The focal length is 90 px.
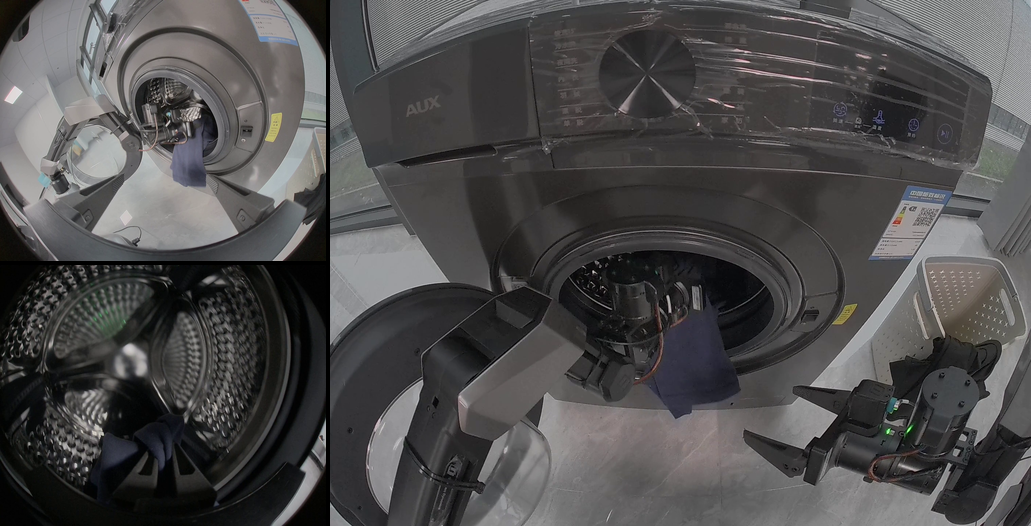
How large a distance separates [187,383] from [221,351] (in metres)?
0.152

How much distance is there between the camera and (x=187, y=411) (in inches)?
12.20

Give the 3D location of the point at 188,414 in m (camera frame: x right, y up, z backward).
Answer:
(0.095, -0.069, -0.308)

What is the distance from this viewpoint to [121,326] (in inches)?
5.60

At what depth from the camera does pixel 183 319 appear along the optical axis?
0.202 m

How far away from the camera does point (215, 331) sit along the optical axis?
195 mm

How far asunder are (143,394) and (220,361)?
0.789 feet

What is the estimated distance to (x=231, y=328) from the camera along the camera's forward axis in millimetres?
147

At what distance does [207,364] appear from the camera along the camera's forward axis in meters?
0.267

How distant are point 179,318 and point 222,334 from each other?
128 millimetres

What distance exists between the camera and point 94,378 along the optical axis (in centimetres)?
16.9

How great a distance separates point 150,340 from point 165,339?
0.123 ft

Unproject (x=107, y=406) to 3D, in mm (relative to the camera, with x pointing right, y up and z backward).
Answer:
(-145, -31, -211)

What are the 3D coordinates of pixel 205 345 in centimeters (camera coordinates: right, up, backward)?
(14.0, 16.2, -24.5)

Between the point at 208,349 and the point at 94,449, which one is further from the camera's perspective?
the point at 208,349

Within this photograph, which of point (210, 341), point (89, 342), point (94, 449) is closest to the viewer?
point (89, 342)

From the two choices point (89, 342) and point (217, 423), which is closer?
point (89, 342)

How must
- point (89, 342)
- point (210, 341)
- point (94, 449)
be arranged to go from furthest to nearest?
point (210, 341) → point (94, 449) → point (89, 342)

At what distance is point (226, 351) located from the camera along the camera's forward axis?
195 millimetres

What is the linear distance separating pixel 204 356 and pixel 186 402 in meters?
0.170

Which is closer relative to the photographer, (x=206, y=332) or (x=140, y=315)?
(x=140, y=315)

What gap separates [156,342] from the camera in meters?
0.185

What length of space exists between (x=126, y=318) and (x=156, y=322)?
0.220 ft
